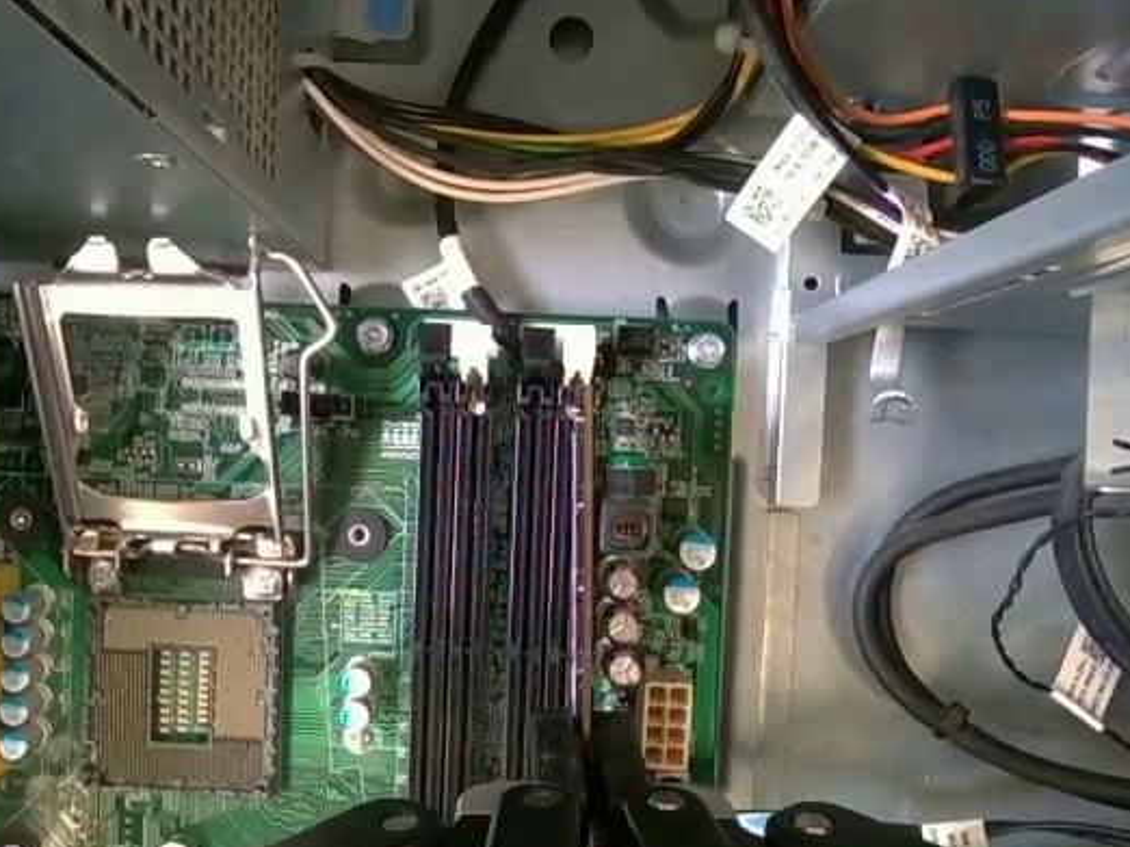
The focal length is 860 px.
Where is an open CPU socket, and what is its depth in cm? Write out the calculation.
Pixel: (176, 694)
Edges: (180, 788), (187, 602)
Apparent size = √((187 − 180)² + (788 − 602)²) = 186 px
Actual size ≈ 4.1 cm
Depth = focal length × actual size / apparent size = 860 × 4.1 / 186 = 19.0 cm
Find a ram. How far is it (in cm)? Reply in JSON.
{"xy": [589, 594], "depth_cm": 17.5}
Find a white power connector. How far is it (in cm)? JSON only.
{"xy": [667, 720], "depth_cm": 17.9}
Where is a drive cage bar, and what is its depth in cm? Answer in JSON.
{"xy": [1001, 250], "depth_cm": 10.5}
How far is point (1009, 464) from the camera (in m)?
0.20
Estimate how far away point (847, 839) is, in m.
0.10
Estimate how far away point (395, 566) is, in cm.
18.8
